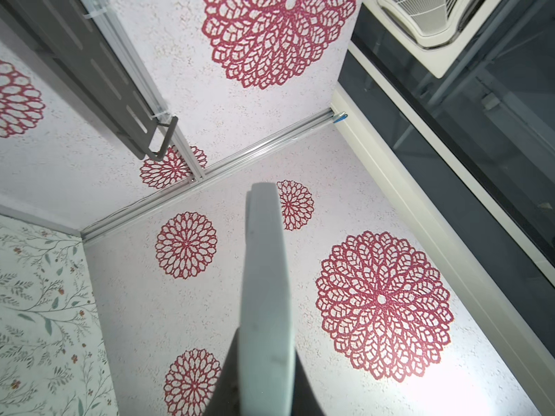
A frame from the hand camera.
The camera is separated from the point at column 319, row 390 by 64.1 cm.
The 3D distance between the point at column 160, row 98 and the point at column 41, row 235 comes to 45.5 cm.
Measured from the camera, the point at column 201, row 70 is 49.9 cm away.
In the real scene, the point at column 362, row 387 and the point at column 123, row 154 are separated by 85.9 cm, point to point.
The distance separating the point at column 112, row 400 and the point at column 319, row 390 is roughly 52.6 cm.
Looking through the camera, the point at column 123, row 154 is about 58.3 cm away.
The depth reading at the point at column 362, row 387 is 64.6 cm.
